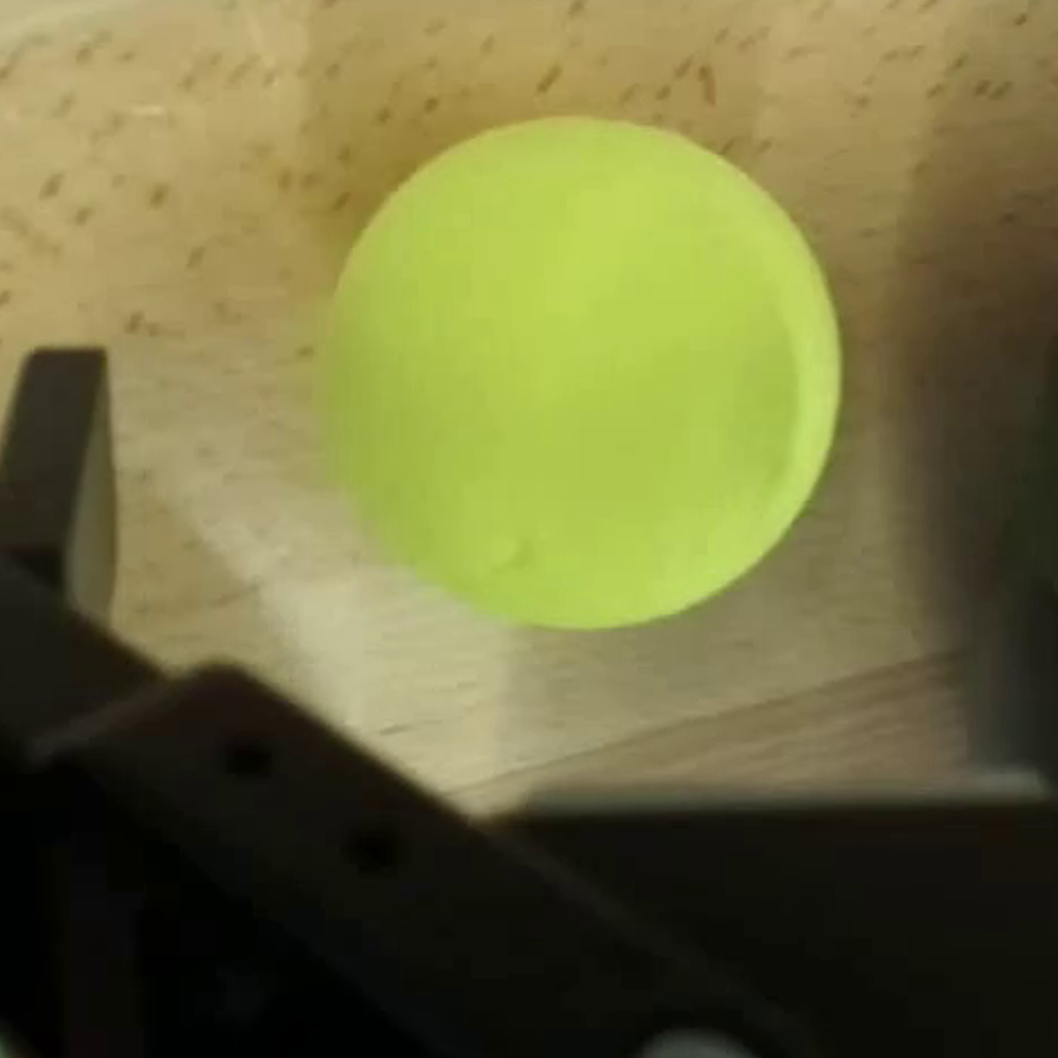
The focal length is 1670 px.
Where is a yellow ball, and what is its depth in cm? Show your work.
Pixel: (576, 376)
Endpoints: (321, 358), (841, 389)
Apparent size = √((841 − 321)² + (389 − 358)²) = 521 px
Actual size ≈ 5.7 cm
Depth = focal length × actual size ÷ apparent size = 1670 × 5.7 ÷ 521 = 18.3 cm
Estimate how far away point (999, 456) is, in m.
0.245
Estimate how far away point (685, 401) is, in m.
0.173
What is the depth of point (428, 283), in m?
0.178
